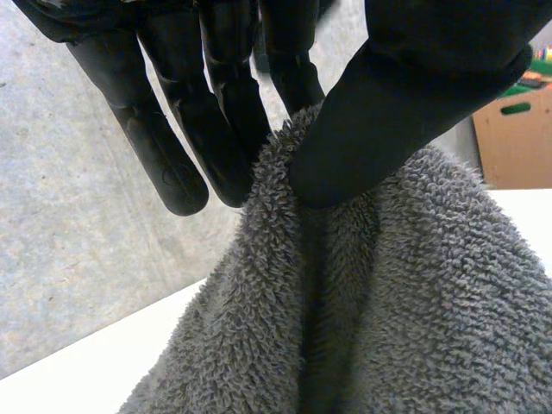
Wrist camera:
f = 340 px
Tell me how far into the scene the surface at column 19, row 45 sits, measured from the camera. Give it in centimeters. Approximately 60.1 centimetres
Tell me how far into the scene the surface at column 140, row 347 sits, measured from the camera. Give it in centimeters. Approximately 56.5 centimetres
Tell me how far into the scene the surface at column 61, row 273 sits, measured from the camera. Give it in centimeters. Approximately 64.5 centimetres
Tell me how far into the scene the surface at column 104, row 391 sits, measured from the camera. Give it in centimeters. Approximately 47.4 centimetres
